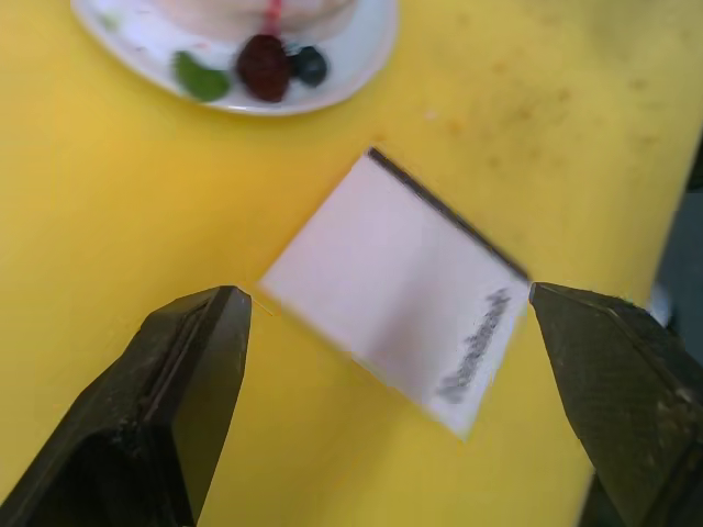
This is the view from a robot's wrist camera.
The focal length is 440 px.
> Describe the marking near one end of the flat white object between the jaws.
A dark grey, blurry strip
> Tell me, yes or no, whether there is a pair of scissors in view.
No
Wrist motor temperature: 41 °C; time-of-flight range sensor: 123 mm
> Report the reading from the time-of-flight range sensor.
123 mm
> i wonder if the thing at x=398, y=288 is wider than 200 millimeters
No.
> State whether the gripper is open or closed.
Open
